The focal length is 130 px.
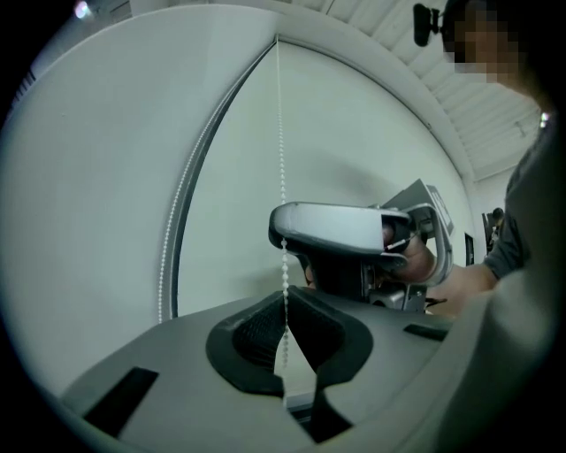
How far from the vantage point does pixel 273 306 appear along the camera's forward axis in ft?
0.269

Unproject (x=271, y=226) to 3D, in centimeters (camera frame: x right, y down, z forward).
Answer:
(-0.8, 0.1, 8.7)

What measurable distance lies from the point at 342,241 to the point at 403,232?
54 millimetres

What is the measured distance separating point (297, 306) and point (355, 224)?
6.9 cm

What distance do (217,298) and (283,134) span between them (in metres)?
0.301

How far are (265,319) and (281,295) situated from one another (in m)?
0.025

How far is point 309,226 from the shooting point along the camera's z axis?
79mm

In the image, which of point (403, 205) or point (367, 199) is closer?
point (403, 205)

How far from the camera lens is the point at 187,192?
0.170 m

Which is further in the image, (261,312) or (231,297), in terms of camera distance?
(231,297)

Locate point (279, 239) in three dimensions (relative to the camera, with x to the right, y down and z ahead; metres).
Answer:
(-0.003, 0.010, 0.090)

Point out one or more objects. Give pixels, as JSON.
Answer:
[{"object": "bead chain", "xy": [285, 269]}]

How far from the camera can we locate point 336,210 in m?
0.079

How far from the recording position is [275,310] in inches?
3.27

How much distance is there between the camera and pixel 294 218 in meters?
0.081

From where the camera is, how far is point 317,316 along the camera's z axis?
0.221 ft

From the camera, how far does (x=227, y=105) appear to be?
0.715 ft
